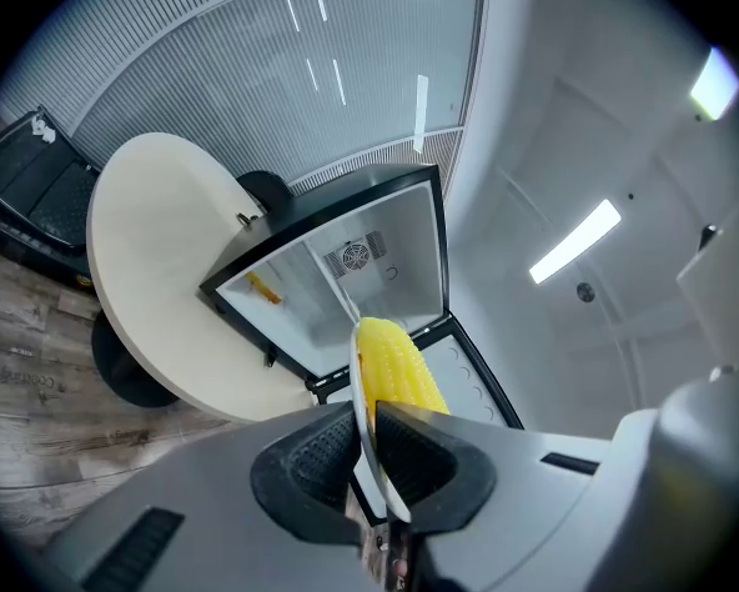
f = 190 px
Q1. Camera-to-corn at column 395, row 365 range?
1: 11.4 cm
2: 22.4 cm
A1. 1

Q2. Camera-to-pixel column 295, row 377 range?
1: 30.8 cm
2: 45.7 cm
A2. 2

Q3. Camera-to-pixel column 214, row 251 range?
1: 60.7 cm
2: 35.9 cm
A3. 2

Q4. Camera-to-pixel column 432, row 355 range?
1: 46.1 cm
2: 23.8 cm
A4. 1

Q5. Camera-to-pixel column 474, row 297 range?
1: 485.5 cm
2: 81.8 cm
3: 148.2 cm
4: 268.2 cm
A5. 4

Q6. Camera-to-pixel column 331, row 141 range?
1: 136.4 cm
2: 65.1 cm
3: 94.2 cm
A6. 3

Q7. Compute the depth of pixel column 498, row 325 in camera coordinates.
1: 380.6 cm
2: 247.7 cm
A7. 2

